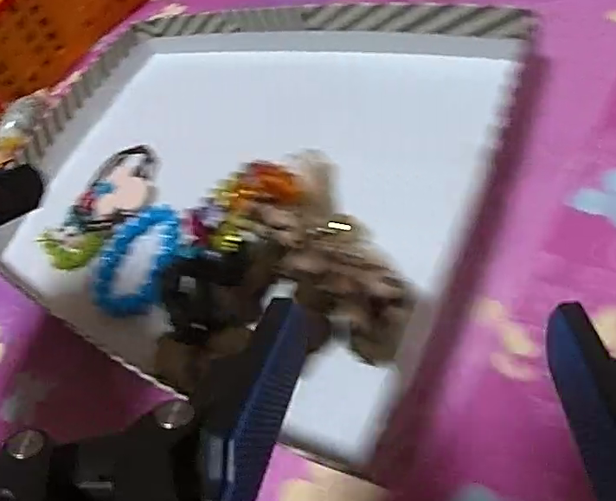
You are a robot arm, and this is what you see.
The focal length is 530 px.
Q1. Give the depth of the point at (267,408) relative to the camera.
A1. Around 9.7 centimeters.

Q2. Which has the larger distance to the camera, the point at (391,198) or the point at (26,61)?
A2. It's the point at (26,61).

Q3. Distance from camera to the point at (73,412): does it exceed 43 centimeters? Return a boolean.
A3. false

Q4. Estimate the distance from the camera to the point at (583,383).
A4. Looks like 8.7 centimeters.

